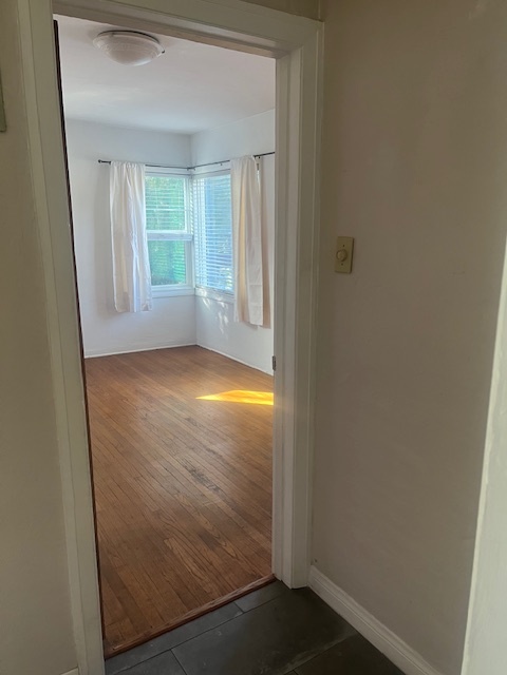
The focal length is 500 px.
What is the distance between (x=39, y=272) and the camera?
1.30 m

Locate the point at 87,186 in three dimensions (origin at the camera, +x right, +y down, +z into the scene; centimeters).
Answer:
(-175, -159, 523)

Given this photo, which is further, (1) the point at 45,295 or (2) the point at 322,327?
(2) the point at 322,327

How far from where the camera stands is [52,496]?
4.65ft

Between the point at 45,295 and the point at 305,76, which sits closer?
the point at 45,295

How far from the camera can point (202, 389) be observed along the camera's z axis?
4.54m

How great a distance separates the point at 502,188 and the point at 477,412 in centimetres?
56

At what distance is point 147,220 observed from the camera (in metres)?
5.70

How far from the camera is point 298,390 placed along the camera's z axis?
1817 millimetres

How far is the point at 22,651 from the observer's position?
1.44 meters

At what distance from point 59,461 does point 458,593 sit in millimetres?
1192

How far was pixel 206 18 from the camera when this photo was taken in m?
1.42

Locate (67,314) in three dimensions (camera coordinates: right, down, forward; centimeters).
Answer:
(-50, -6, 135)

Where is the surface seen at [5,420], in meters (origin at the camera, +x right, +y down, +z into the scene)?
(-0.66, 0.22, 1.32)

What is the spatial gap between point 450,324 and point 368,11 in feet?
3.11

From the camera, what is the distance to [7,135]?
3.96 ft

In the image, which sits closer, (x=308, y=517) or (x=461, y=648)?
(x=461, y=648)

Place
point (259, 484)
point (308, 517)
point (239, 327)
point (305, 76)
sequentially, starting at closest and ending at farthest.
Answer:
point (305, 76) < point (308, 517) < point (259, 484) < point (239, 327)

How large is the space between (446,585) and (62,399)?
1223 mm

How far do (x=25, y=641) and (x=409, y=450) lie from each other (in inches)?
49.6

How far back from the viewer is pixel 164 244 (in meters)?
5.89

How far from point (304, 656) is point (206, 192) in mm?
4890

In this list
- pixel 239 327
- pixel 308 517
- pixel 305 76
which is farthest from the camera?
pixel 239 327
